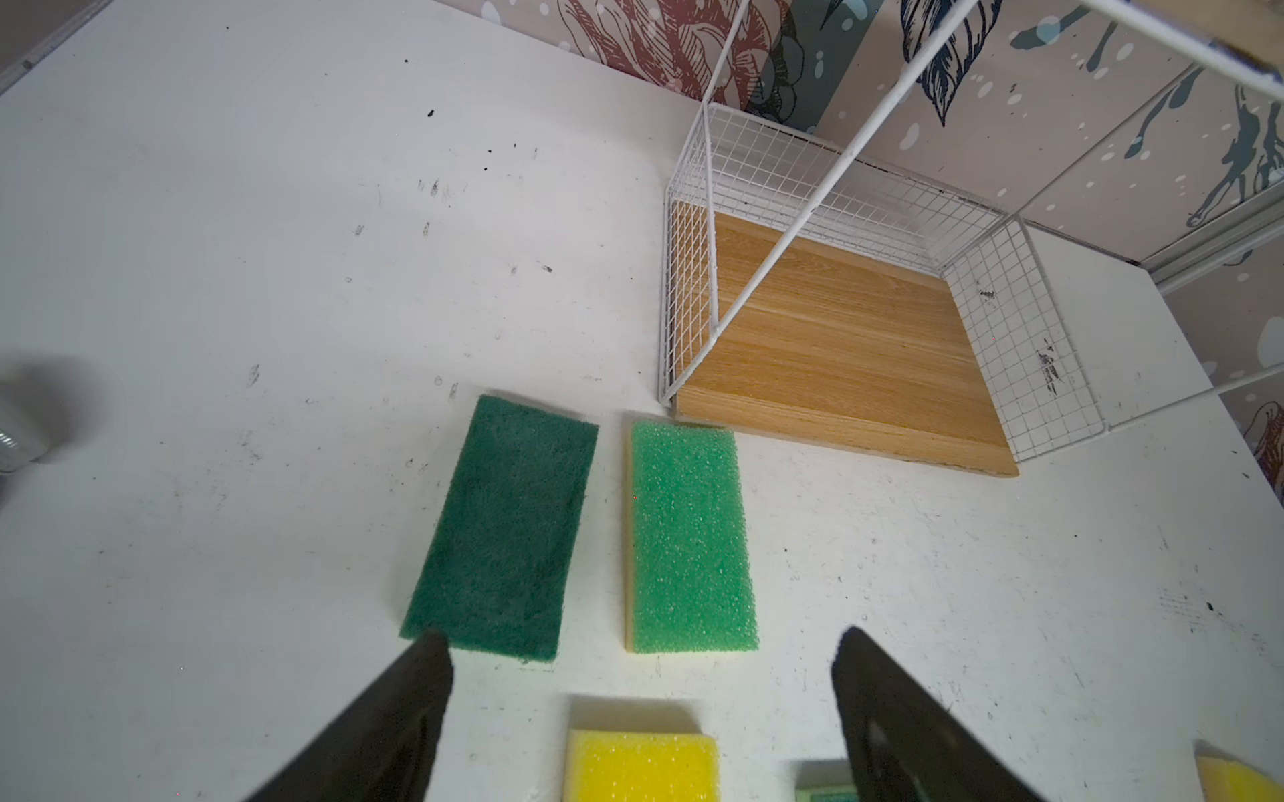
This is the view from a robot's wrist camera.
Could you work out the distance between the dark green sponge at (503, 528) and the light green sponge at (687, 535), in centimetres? 9.8 cm.
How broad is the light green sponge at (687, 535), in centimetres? 7.2 cm.
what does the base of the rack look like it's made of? it looks like light brown wood, or a board with a wood-grain finish.
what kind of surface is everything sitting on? a scuffed white tabletop
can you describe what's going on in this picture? a gripper with two dark fingers is pointed at a white surface with a few green and yellow sponges or scouring pads on it. behind them is a white wire rack with a wood-look base, and the wall at the back has patterned wallpaper with leaves and spots.
